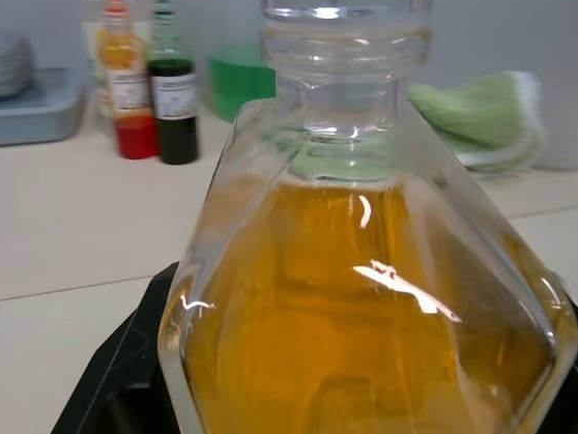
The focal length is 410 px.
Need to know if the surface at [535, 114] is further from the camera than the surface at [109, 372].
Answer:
yes
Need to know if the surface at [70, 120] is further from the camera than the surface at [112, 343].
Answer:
yes
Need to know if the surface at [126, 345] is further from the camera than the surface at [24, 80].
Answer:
no
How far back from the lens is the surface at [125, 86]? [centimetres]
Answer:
It's about 33 cm away.
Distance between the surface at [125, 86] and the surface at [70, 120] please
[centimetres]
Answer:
The distance is about 9 cm.
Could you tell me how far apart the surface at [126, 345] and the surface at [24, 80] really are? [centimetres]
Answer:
Somewhere around 43 cm.
